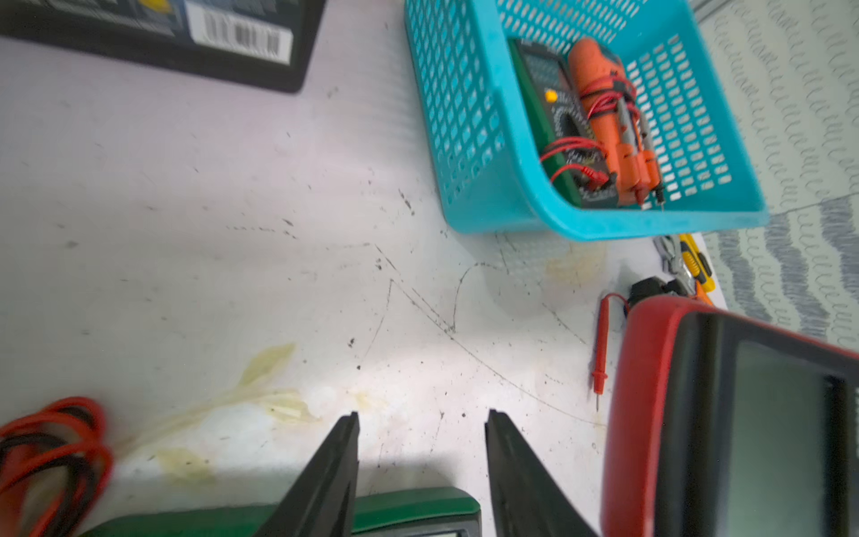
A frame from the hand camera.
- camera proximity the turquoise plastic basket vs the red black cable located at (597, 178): turquoise plastic basket
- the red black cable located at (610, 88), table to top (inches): 2.2
